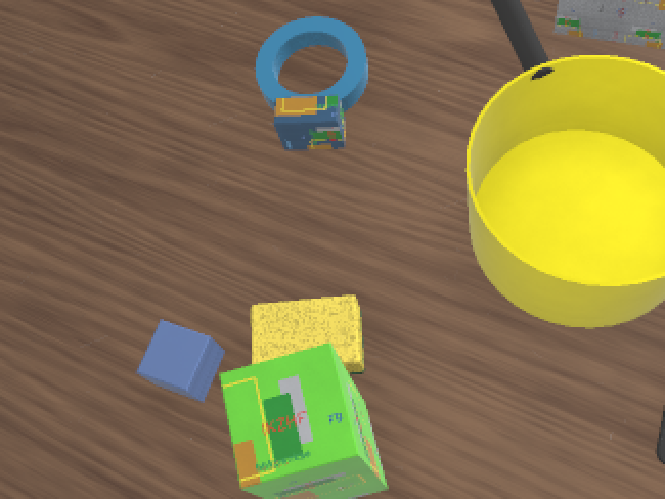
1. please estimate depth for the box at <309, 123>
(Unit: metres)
0.740
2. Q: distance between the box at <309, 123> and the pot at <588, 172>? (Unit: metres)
0.259
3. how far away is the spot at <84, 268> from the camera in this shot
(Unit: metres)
0.776
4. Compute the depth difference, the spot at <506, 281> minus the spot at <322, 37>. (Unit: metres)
-0.157
